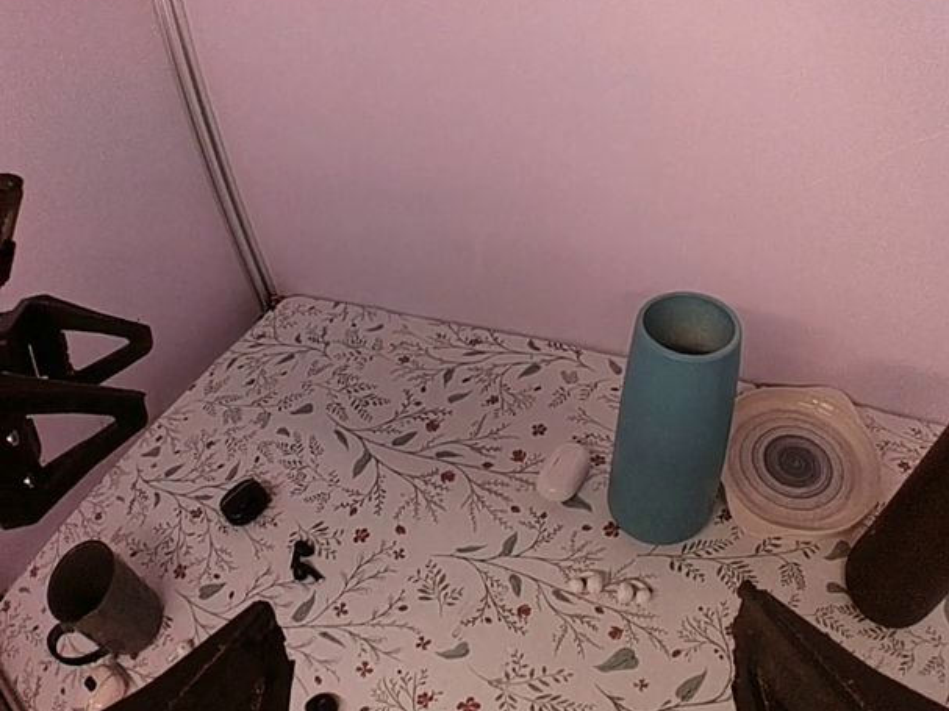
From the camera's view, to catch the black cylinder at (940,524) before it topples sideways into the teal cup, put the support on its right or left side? left
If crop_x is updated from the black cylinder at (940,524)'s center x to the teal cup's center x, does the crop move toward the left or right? left
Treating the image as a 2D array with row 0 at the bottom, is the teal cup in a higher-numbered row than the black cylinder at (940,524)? yes
